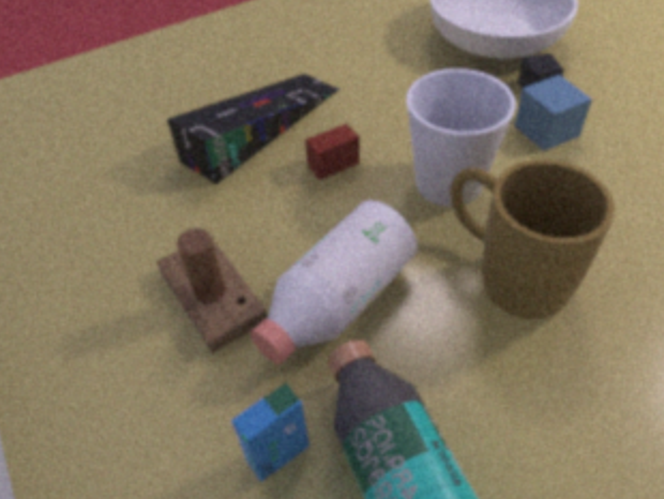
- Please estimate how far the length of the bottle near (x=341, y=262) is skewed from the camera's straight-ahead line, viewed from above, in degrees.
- 44 degrees
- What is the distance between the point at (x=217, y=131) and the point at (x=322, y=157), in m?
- 0.096 m
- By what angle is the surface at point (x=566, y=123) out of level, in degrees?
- 89 degrees
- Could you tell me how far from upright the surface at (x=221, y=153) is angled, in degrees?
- 1 degree
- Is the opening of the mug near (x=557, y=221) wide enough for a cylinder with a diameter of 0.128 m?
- Nope
